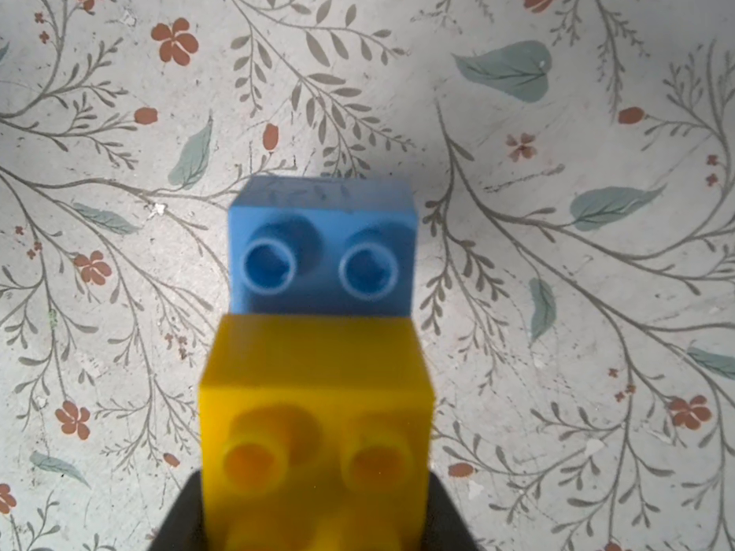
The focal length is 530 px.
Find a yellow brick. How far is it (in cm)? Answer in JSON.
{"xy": [313, 382], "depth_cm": 7.5}
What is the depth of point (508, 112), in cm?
19.1
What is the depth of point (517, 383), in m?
0.218
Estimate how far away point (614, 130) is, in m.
0.189
